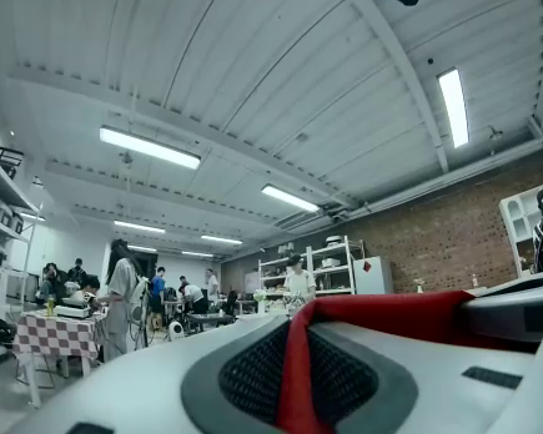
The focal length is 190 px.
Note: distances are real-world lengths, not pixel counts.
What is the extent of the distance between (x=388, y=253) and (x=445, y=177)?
174.1 cm

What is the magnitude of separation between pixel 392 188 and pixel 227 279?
5331mm

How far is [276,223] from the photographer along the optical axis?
4.845 metres

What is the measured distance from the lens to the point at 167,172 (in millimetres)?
2966

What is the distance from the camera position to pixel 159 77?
1.512 metres

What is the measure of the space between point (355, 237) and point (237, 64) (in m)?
3.729

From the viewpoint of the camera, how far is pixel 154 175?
3003mm

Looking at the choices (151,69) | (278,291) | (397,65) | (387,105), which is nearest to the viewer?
(397,65)

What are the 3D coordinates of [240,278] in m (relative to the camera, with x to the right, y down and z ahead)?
(-0.978, 1.894, 5.652)

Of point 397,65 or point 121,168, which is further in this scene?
point 121,168

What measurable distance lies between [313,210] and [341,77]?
2271mm

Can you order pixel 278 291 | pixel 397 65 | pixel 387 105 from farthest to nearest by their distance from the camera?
pixel 278 291 → pixel 387 105 → pixel 397 65

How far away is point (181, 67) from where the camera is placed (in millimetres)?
1455

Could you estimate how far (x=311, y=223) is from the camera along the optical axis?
453.5cm

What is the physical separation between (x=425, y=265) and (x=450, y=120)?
243.1cm

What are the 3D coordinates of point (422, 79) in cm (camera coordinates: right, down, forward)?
(154.0, -148.7, 137.8)

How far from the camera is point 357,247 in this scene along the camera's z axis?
143.51 inches

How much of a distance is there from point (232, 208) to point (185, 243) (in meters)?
2.114

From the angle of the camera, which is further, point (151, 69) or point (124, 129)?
point (124, 129)

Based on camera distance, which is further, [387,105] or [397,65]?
[387,105]

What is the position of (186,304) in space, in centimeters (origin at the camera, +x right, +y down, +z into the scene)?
(-244.1, 246.4, 489.8)

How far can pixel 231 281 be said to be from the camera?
5.806 meters

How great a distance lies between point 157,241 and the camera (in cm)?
508.4
